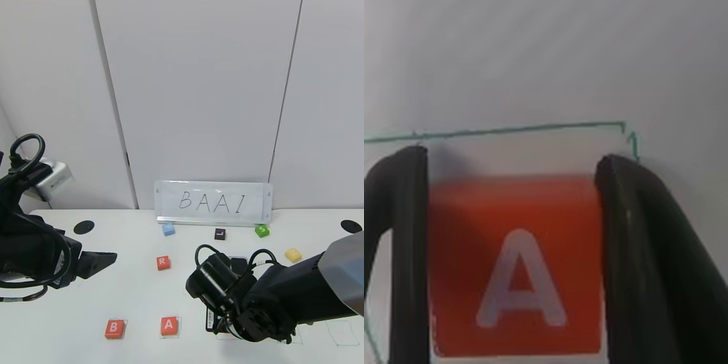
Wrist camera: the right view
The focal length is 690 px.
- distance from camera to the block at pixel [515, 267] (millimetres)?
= 119
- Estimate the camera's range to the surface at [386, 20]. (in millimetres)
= 122
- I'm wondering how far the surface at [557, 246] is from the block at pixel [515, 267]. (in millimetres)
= 8
